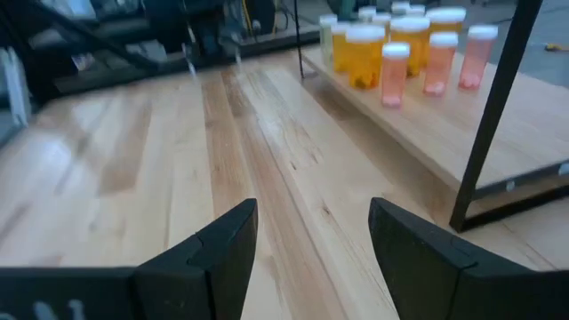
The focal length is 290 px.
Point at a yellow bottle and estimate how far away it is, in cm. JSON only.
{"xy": [410, 27], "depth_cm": 33.4}
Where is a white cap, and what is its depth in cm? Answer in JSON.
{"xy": [483, 31], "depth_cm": 30.0}
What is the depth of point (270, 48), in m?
0.700
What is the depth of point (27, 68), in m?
0.584
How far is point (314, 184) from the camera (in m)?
0.301
